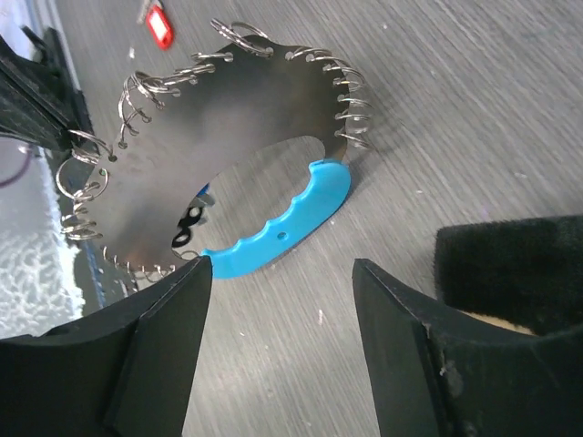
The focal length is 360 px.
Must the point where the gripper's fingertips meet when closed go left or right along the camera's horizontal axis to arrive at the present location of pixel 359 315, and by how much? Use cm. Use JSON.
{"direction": "right", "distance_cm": 3.1}

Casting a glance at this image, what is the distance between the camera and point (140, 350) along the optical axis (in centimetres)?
8.0

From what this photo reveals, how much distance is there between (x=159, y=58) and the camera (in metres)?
0.345

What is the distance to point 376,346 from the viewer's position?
0.376 ft

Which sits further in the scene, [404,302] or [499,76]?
[499,76]

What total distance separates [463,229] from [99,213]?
186mm

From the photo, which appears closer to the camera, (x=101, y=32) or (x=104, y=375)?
(x=104, y=375)

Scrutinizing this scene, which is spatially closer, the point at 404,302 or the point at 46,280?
the point at 404,302

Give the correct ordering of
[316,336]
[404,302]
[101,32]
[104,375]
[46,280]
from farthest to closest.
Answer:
[46,280] → [101,32] → [316,336] → [404,302] → [104,375]

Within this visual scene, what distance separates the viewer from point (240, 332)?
26.9cm

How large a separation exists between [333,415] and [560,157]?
0.615 feet

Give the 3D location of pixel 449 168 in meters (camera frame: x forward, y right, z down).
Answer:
(0.188, 0.086, -0.028)

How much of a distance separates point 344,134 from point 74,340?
0.162 m

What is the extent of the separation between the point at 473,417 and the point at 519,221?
0.127 m

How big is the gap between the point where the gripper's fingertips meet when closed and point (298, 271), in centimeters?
9.4

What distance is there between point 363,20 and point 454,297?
0.173m

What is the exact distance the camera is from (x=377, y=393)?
0.115 metres

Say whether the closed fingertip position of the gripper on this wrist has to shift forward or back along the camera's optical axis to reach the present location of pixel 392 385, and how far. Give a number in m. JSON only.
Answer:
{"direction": "back", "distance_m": 0.051}

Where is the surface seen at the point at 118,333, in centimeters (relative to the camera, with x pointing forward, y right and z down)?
(7.2, -3.4, 2.2)

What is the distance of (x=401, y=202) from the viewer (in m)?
0.203

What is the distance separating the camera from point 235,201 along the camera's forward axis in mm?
277

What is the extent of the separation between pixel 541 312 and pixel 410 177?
0.295 ft

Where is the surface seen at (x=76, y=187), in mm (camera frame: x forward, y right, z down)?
(422, -249, -42)

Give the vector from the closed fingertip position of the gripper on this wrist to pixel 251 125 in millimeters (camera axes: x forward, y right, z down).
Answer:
(28, -15, -66)

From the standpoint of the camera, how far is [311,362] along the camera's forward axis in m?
0.232

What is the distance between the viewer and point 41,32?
1.689 feet

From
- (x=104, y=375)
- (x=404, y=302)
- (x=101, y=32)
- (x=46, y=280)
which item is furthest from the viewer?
(x=46, y=280)
